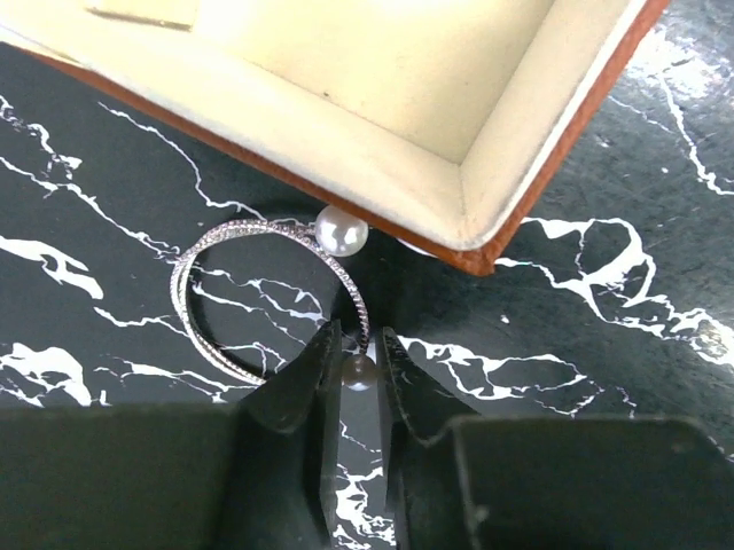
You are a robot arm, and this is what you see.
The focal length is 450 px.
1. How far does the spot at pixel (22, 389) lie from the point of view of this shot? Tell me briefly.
About 19.3 centimeters from the camera.
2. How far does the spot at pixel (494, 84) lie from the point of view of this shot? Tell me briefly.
About 10.8 centimeters from the camera.
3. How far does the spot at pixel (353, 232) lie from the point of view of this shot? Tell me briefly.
About 12.5 centimeters from the camera.
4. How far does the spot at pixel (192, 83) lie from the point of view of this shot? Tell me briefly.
About 7.6 centimeters from the camera.
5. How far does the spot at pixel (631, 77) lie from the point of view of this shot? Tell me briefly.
About 10.8 centimeters from the camera.
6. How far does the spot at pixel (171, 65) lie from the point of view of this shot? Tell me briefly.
About 7.9 centimeters from the camera.
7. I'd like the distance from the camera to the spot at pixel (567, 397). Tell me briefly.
I'd estimate 15.1 centimeters.
